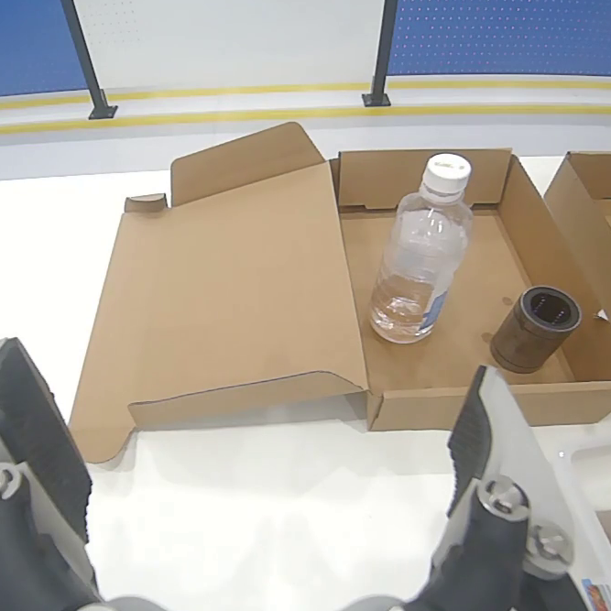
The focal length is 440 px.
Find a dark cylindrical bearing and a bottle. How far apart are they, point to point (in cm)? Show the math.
Dark cylindrical bearing: pixel (544, 314), depth ≈ 38.5 cm
Bottle: pixel (430, 230), depth ≈ 32.4 cm
Gap across the image ≈ 14.1 cm
Depth gap = 38.5 - 32.4 = 6.1 cm
Total distance = √(gap across the image² + depth gap²) = √(14.1² + 6.1²) = 15.4 cm
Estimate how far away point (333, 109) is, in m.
2.211
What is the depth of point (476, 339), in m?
0.436
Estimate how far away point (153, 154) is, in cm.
205.6
